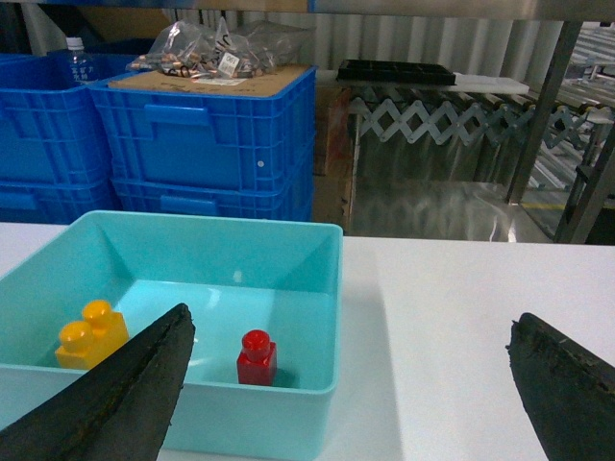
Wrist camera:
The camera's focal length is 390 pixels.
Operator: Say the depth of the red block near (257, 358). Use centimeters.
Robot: approx. 34.9 centimeters
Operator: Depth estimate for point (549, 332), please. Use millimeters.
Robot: approx. 90 millimeters
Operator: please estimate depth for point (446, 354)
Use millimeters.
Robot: approx. 426 millimeters
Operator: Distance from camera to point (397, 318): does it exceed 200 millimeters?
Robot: yes
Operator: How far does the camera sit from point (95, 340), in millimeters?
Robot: approx. 361 millimeters
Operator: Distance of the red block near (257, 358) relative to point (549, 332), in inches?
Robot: approx. 11.5 inches
